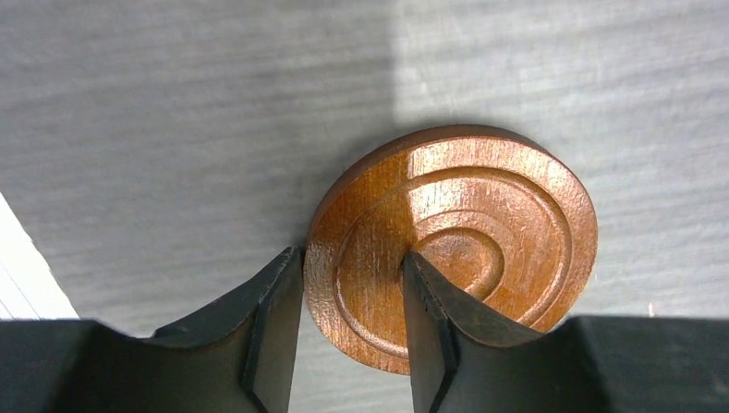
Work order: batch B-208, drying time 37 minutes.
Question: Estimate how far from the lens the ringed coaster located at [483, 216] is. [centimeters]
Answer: 13.7 cm.

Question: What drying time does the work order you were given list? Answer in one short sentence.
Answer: The listed drying time is 37 minutes.

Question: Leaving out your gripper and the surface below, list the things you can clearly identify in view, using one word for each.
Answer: Coaster

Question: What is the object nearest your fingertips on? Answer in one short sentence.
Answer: It is on a grey, streaky surface.

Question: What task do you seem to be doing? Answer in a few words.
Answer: Picking up or placing a round wooden disc.

